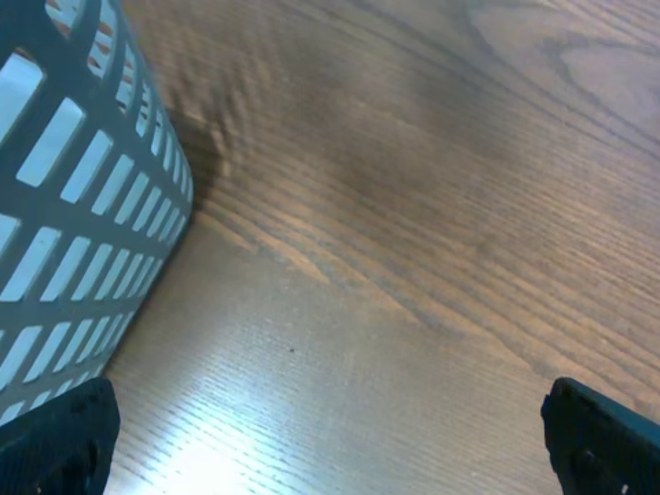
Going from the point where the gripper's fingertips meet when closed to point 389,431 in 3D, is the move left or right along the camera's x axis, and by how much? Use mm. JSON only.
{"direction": "right", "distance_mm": 45}

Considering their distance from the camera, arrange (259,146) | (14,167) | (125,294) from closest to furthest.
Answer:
(14,167), (125,294), (259,146)

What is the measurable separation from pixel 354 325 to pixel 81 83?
9.71 inches

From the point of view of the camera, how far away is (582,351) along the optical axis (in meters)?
0.333

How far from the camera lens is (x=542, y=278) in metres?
0.340

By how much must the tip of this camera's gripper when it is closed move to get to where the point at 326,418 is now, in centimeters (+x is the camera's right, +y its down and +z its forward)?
(-0.1, 8.9, 22.4)

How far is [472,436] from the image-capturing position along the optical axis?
1.054 ft

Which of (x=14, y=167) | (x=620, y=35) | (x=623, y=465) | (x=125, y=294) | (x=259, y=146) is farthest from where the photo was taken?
(x=620, y=35)

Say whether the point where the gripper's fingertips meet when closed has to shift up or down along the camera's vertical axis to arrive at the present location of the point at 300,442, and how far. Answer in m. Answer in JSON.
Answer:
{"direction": "down", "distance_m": 0.105}

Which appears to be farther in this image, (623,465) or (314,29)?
(314,29)

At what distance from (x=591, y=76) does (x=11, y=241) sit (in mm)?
413

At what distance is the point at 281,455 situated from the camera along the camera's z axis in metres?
0.315

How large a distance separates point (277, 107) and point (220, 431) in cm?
24.6

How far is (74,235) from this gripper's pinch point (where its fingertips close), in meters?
0.116

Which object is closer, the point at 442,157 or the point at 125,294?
the point at 125,294

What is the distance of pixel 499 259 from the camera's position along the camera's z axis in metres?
0.340

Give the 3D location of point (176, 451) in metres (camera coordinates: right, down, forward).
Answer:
(-0.108, 0.144, 0.312)

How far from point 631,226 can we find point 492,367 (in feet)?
0.518

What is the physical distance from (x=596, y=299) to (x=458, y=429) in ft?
0.473

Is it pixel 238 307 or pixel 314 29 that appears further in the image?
pixel 314 29

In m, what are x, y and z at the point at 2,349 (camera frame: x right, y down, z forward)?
(-0.110, 0.034, 0.147)

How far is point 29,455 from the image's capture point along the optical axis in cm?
7.1

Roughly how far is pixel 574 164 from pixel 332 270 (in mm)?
210

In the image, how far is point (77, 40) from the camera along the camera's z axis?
11.5 centimetres

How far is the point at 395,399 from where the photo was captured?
323mm

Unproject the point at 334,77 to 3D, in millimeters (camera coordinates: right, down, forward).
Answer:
(4, -136, 357)

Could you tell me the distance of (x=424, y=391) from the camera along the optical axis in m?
0.325
